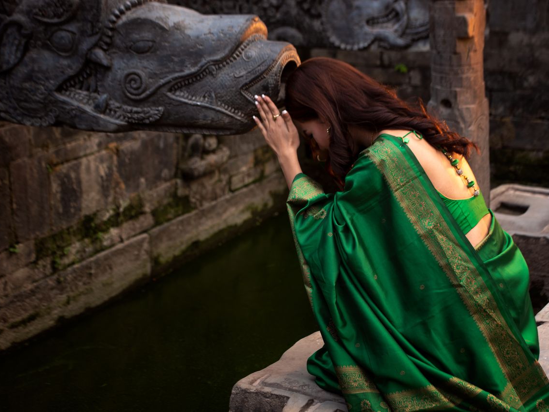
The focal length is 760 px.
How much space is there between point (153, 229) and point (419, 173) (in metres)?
3.37

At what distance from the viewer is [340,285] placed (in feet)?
8.31

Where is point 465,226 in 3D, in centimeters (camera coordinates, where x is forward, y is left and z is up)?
(265, -67, -7)

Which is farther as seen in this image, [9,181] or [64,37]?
[9,181]

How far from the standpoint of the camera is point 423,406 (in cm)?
245

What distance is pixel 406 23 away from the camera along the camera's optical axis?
6419mm

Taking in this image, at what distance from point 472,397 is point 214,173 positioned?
158 inches

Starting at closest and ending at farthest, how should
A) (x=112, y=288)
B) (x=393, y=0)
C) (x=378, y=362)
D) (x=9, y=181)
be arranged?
(x=378, y=362) → (x=9, y=181) → (x=112, y=288) → (x=393, y=0)

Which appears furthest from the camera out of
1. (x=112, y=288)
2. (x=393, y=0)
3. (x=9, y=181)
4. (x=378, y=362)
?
(x=393, y=0)

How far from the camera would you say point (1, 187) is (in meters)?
4.30

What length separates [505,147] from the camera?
7378 mm

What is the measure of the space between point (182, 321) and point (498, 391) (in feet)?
9.18

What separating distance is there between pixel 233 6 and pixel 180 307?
2823 millimetres

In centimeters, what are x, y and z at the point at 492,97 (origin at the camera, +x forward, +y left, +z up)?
(729, -209, 104)

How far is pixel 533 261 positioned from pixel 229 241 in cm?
269

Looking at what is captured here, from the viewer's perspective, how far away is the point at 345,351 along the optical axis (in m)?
2.53

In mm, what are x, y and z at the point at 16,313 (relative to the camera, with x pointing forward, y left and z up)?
(4512, 1539, -640)

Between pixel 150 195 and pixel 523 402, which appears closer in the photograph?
pixel 523 402

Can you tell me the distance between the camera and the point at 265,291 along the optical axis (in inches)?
212

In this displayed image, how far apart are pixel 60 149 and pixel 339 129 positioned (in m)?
2.62

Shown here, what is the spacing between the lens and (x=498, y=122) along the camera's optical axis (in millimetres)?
7335

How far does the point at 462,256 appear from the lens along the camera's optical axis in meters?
2.55

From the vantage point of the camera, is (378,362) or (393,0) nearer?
(378,362)
